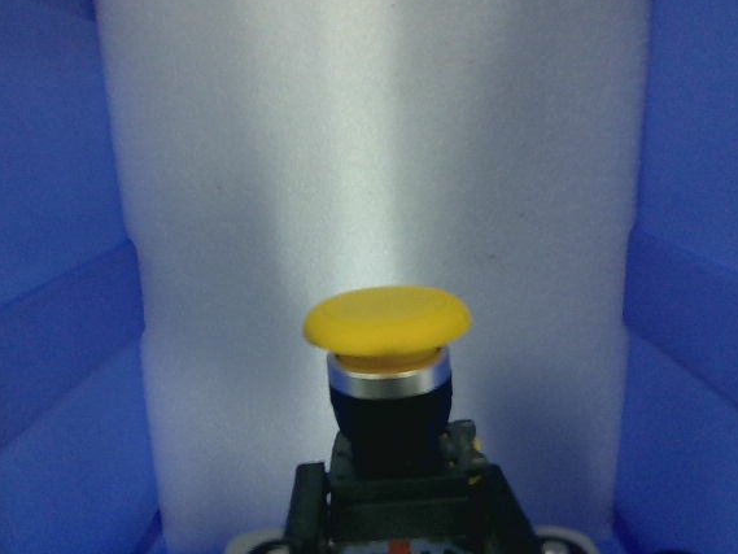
<question>How far off is the yellow button at pixel (x=385, y=319) from whoever took this picture? Tell me briefly.</question>
<answer>Looks like 148 mm.</answer>
<question>Depth of point (x=42, y=331) from the viewer? Tell me briefly.</question>
<answer>About 173 mm.</answer>
<question>What is the distance between the camera and point (x=149, y=271)? Tell me briefly.</question>
<answer>Roughly 231 mm from the viewpoint.</answer>
<question>Are the camera and point (x=669, y=354) separated by more than 300 mm? Reply YES or NO.</question>
<answer>NO.</answer>
<question>Figure out whether point (x=304, y=371) or point (x=432, y=337) is nearer the camera. Answer in a sentence.</question>
<answer>Point (x=432, y=337) is in front.</answer>
<question>Estimate the camera's range to point (x=389, y=523). Tell me briefly.</question>
<answer>141 mm.</answer>
<question>Camera distance of point (x=435, y=297)? Tell me briefly.</question>
<answer>Estimated at 158 mm.</answer>
